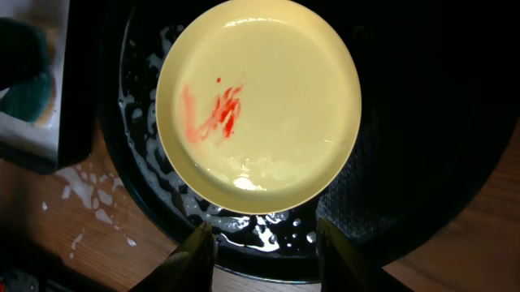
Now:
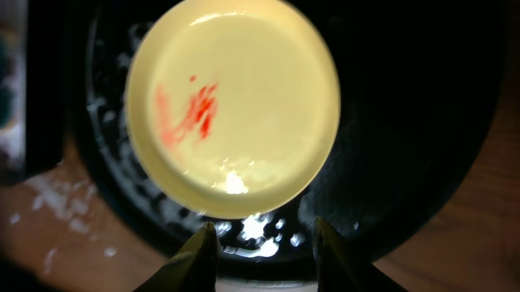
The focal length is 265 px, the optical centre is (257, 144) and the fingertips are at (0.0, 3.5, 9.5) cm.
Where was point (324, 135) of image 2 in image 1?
[345, 139]
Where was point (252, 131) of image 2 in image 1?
[274, 132]
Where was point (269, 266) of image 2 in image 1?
[282, 262]
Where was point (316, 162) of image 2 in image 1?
[336, 164]
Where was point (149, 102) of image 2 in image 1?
[176, 101]
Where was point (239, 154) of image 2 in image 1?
[260, 153]
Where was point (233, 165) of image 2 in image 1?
[254, 164]
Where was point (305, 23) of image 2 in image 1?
[329, 31]
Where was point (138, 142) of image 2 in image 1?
[163, 138]
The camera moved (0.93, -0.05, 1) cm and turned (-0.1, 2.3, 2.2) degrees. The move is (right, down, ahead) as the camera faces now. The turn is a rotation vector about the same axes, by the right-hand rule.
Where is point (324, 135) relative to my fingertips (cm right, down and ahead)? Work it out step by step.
In image 1: (345, 139)
Lens distortion: small
With the camera's turn undone = (345, 139) rotated by (0.1, -2.3, -2.2) degrees = (333, 135)
Disparity in x = 333 - 324 = 9 px, too small to triangulate
Depth by eye ≈ 21.1 cm
Right of the camera = (x - centre x) · depth / focal length = (324 - 257) · 21.1 / 265 = 5.3 cm
Down from the camera = (y - centre y) · depth / focal length = (135 - 144) · 21.1 / 265 = -0.7 cm
From the fingertips = (right, down, depth) - fingertips = (5.3, -0.7, 21.1) - (0.0, 3.5, 9.5) = (5.3, -4.2, 11.6) cm
Is that point where the fingertips would close? no
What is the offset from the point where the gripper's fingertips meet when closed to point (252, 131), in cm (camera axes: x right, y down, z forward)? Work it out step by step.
In image 1: (274, 132)
Lens distortion: small
With the camera's turn undone = (274, 132) rotated by (0.1, -2.3, -2.2) degrees = (263, 131)
Disparity in x = 263 - 252 = 11 px
Pixels from centre = 263 - 257 = 6 px
Depth = (focal length · move right - pixels from centre · move ahead) / disparity = (265 · 0.93 - 6 · 1) / 11 = (246.45 - 6) / 11 = 240.45 / 11 = 21.9 cm
Right of the camera = (x - centre x) · depth / focal length = (252 - 257) · 21.9 / 265 = -0.4 cm
Down from the camera = (y - centre y) · depth / focal length = (131 - 144) · 21.9 / 265 = -1.1 cm
From the fingertips = (right, down, depth) - fingertips = (-0.4, -1.1, 21.9) - (0.0, 3.5, 9.5) = (-0.4, -4.6, 12.4) cm
Is that point where the fingertips would close? no
